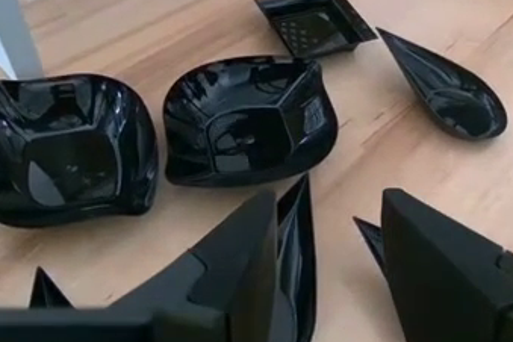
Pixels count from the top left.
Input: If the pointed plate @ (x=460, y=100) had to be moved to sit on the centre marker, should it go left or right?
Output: left
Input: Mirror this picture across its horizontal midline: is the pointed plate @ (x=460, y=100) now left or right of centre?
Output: right
